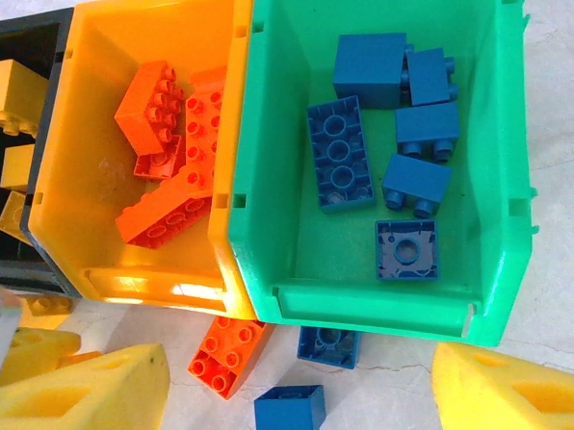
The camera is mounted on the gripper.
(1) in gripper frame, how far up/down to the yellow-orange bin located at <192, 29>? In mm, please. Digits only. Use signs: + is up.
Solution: +76
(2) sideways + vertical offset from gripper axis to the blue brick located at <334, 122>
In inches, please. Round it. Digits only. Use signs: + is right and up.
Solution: +1, +1
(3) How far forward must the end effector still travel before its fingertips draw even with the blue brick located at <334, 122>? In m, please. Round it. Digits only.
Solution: 0.16
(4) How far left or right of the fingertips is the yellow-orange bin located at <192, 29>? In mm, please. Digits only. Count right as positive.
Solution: -63
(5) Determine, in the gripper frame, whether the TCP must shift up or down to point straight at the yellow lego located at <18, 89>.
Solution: up
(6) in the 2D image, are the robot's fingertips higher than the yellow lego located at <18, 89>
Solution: no
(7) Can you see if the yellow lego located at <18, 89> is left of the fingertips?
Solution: yes
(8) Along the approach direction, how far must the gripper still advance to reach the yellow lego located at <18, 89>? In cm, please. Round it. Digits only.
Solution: 21
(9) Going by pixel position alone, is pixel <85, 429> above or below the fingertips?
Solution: below
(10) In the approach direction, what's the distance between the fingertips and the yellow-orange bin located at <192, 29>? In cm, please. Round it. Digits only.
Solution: 19
